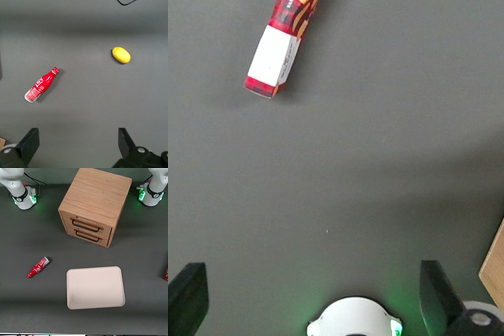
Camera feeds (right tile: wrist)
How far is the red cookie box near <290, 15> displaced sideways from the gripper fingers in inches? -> left: 2 inches
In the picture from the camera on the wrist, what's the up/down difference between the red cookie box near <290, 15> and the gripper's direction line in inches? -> up: 7 inches
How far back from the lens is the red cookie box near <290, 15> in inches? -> 19 inches
